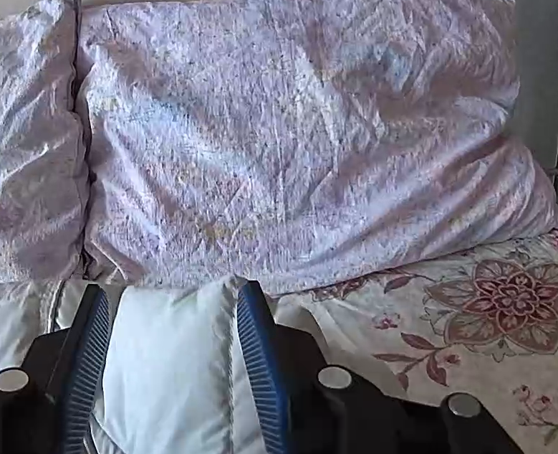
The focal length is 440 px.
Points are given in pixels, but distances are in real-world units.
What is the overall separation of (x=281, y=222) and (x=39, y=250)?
26.8 cm

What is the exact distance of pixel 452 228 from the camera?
462 millimetres

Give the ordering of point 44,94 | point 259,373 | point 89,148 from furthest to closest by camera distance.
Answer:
point 89,148
point 44,94
point 259,373

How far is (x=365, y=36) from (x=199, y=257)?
30.5 centimetres

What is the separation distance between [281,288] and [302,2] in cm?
31.5

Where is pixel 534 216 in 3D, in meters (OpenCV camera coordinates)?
(0.320, -0.005, 0.481)

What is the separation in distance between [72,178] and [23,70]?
0.483 ft

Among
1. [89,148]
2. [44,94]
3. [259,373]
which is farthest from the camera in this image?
[89,148]

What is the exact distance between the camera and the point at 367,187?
0.456 m

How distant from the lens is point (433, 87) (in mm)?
472

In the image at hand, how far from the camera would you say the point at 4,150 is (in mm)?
423

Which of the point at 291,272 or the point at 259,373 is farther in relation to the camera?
the point at 291,272

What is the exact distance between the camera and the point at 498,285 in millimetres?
431

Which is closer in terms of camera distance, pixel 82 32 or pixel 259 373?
pixel 259 373

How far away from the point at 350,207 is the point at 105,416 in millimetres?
338

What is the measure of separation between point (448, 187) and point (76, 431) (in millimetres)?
450

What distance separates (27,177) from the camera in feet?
1.414

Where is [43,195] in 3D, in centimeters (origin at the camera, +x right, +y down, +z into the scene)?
(-26.2, -3.3, 44.2)

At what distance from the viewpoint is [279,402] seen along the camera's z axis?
79 millimetres

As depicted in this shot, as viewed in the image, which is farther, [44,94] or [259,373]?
[44,94]

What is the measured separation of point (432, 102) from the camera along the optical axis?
1.548ft

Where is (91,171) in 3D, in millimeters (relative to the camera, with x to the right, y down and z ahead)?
(-220, -65, 484)

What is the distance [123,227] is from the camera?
0.463 metres
